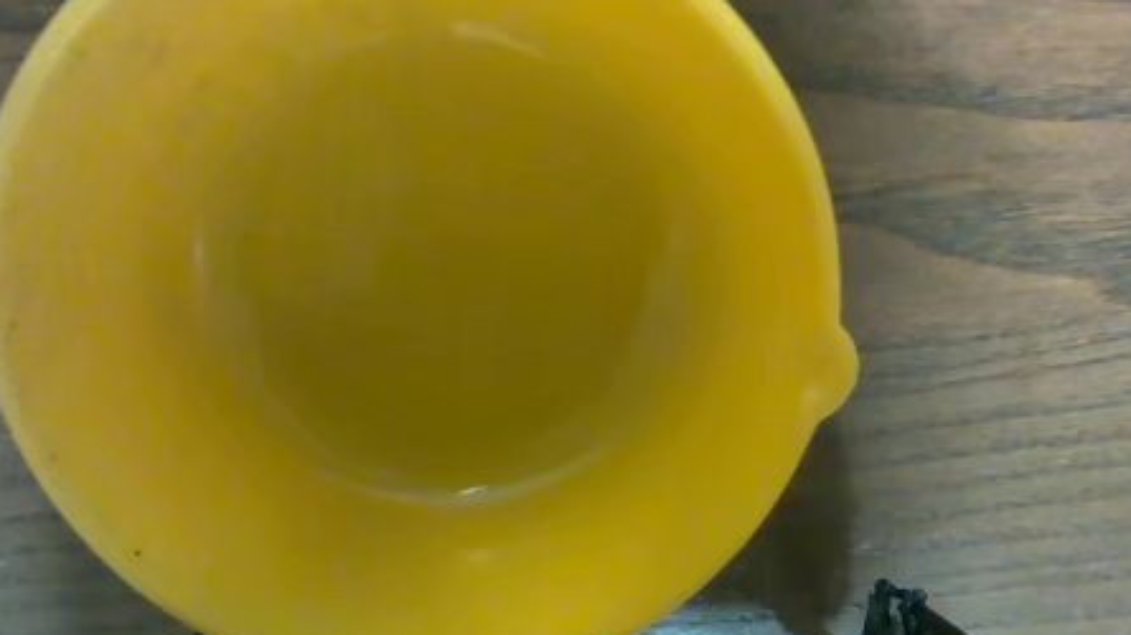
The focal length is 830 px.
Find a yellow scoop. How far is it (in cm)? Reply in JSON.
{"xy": [390, 267], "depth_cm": 8.9}
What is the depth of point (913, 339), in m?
0.104
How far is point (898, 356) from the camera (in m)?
0.104
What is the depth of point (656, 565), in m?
0.077
